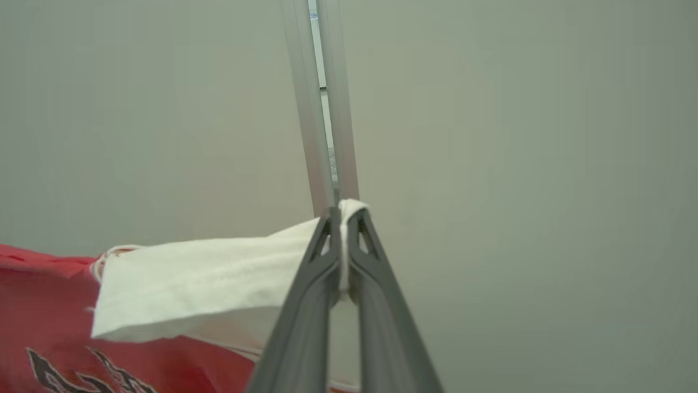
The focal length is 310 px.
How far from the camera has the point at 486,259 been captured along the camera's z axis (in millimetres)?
445

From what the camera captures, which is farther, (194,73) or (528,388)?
(528,388)

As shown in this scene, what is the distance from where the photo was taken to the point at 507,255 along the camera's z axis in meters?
0.44

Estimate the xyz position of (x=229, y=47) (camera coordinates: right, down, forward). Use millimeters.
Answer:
(-148, -186, 370)

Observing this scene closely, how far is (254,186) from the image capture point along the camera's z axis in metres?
0.44

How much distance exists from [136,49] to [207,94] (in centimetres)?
10.7

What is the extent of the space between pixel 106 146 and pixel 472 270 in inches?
22.94

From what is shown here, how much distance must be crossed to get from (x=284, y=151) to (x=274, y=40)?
140 millimetres

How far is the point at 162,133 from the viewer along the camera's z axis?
430 millimetres

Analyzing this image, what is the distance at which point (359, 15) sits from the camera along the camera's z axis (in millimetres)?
358

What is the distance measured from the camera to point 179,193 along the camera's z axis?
0.46 metres

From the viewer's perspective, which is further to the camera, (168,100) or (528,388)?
(528,388)

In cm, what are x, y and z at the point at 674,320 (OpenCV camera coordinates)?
(46.8, 17.8, 44.1)

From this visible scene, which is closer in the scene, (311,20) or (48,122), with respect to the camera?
(311,20)

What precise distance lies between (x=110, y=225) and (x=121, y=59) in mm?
279

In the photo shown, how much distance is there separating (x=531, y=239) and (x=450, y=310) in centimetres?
15.7

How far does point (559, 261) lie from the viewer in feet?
1.42

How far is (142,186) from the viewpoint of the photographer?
0.47 metres

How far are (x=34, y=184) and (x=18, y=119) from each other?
0.366 ft

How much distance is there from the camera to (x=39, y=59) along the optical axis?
0.39 metres

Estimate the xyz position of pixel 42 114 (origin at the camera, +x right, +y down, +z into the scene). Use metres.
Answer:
(-0.476, -0.127, 0.435)
